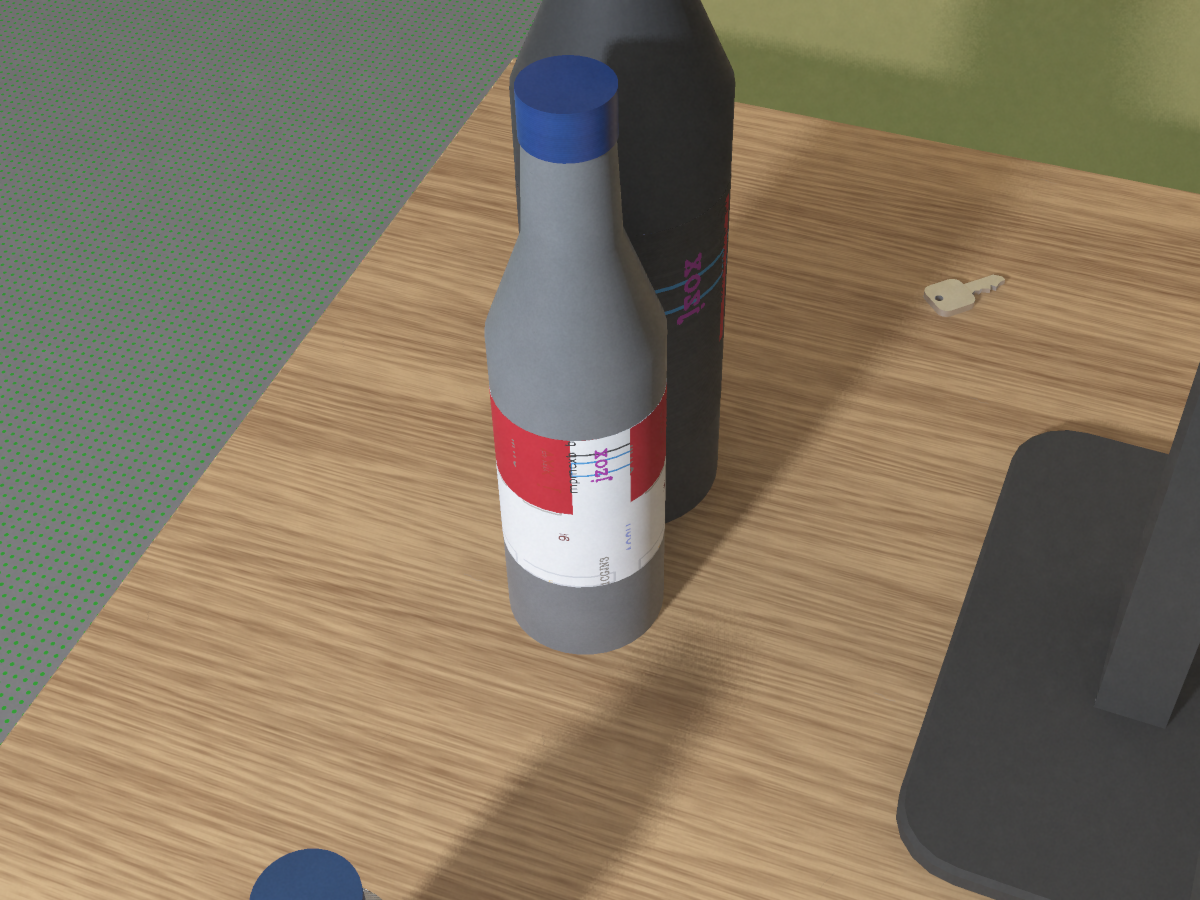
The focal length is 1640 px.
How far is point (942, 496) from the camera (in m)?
0.668
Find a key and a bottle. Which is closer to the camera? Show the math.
Key: pixel (958, 294), depth ~ 74.9 cm
Bottle: pixel (577, 377), depth ~ 51.5 cm
Depths: 51.5 < 74.9
Answer: bottle
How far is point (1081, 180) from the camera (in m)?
0.812
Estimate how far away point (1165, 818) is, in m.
0.552
